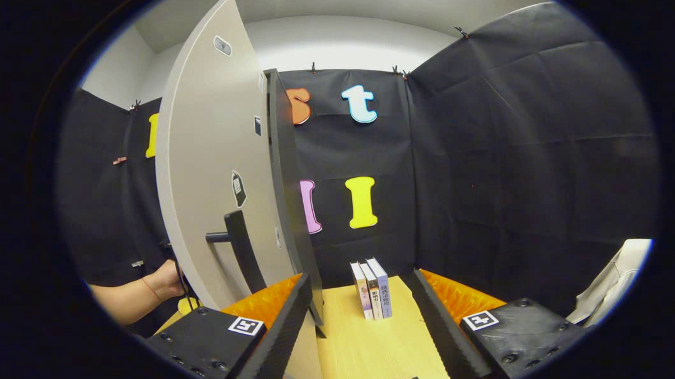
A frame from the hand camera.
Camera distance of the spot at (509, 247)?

The spot at (509, 247) has a depth from the camera of 21.6in.

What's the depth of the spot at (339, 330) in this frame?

The spot at (339, 330) appears at a camera distance of 21.6in.

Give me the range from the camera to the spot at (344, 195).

The spot at (344, 195) appears at a camera distance of 44.8in.

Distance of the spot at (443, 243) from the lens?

The scene depth at the spot at (443, 243) is 38.8in.

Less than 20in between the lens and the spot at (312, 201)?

No

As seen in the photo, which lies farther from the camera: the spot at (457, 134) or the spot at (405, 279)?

Of the spot at (457, 134) and the spot at (405, 279), the one with the larger depth is the spot at (405, 279).

